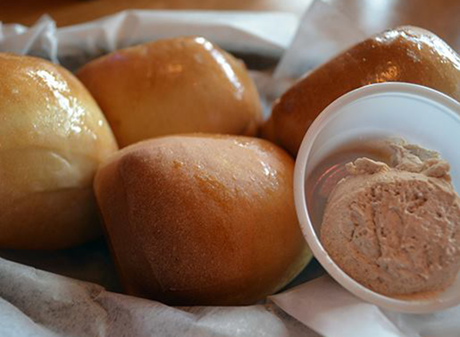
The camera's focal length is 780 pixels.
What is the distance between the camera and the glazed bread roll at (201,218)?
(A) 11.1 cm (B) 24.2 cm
(B) 24.2 cm
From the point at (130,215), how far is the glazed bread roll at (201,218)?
2.3 cm
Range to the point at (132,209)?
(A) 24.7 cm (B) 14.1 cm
(A) 24.7 cm
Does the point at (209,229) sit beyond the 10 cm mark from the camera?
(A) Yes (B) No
(A) Yes
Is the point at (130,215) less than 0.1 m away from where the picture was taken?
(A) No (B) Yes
(A) No
